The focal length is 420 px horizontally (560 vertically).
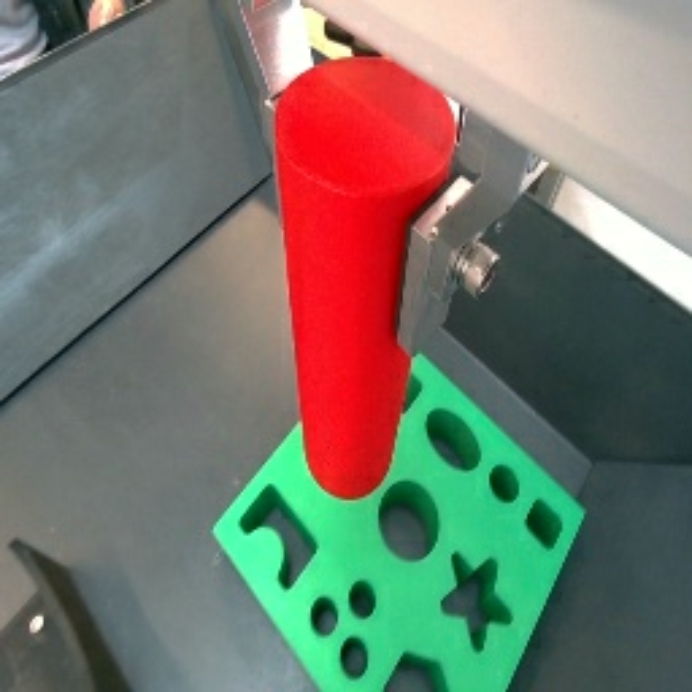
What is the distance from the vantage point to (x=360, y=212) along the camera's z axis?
111 mm

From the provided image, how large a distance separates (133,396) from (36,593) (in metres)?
0.159

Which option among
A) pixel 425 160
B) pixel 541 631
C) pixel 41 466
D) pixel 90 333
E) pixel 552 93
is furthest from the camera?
pixel 90 333

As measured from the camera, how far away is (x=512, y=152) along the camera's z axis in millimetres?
94

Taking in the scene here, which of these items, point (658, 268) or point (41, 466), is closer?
point (41, 466)

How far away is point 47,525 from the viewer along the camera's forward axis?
0.402 m

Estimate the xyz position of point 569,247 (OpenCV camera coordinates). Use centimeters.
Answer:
(20.4, -6.5, 37.1)

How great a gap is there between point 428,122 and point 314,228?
3.9 cm

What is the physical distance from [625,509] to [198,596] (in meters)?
0.390

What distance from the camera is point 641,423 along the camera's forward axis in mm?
384

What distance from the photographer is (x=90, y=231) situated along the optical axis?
495 mm

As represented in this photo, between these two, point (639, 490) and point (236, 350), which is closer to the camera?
point (639, 490)

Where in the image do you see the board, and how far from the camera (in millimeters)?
(350,541), 352 millimeters

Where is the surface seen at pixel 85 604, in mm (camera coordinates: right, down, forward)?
(-226, 173, 373)

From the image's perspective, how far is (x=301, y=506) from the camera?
36.4cm

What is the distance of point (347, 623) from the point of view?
326 mm

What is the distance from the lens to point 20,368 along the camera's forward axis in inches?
18.08

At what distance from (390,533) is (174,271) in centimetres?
35.7
